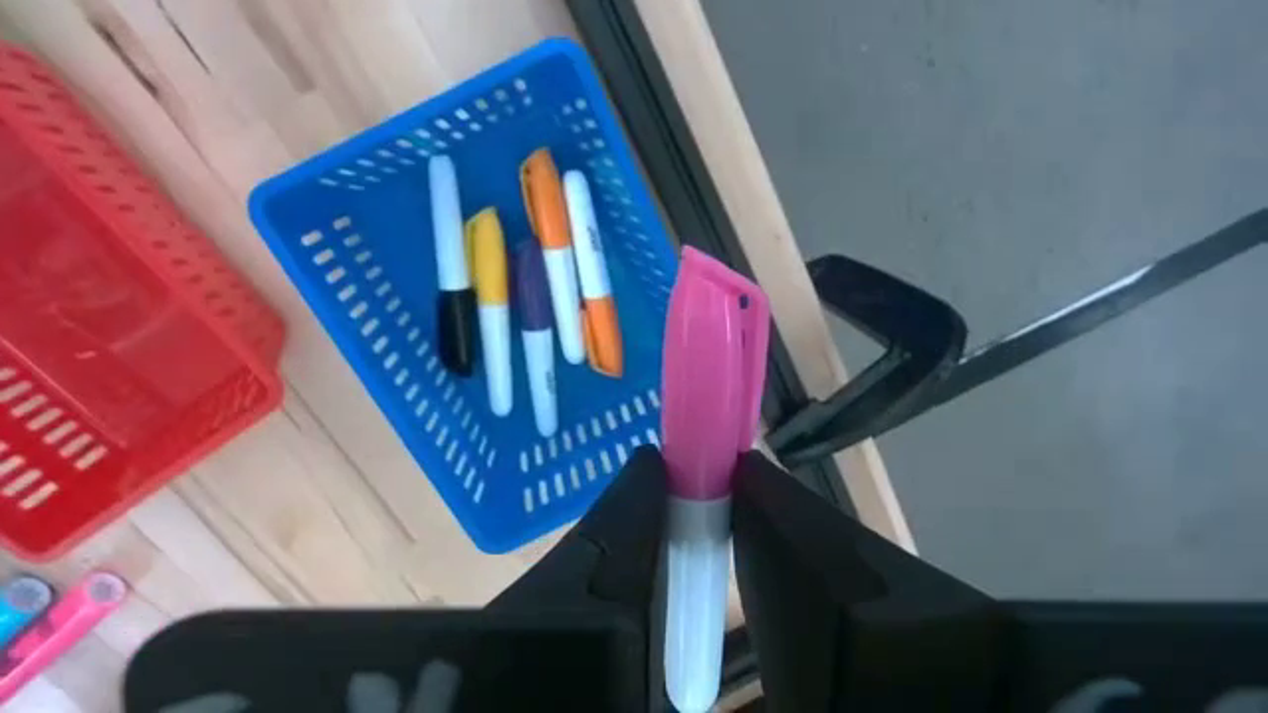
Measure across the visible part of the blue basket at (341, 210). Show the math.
Actual size ~ 11.4 cm
Edge pixels: (361, 379), (662, 228)
Apparent size = sqrt((662 - 361)**2 + (379 - 228)**2) = 337 px
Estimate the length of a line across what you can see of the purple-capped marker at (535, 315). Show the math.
Actual size ~ 8.4 cm
Edge pixels: (526, 243), (552, 435)
Apparent size = sqrt((552 - 526)**2 + (435 - 243)**2) = 194 px
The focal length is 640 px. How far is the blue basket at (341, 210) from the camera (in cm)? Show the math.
Depth = focal length * actual size / apparent size = 640 * 11.4 / 337 = 21.6 cm
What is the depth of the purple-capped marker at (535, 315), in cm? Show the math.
Depth = focal length * actual size / apparent size = 640 * 8.4 / 194 = 27.7 cm
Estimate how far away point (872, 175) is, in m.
1.15
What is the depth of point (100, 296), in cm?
24.7
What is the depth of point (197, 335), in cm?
25.9
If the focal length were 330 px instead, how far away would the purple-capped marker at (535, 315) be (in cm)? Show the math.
Depth = focal length * actual size / apparent size = 330 * 8.4 / 194 = 14.3 cm
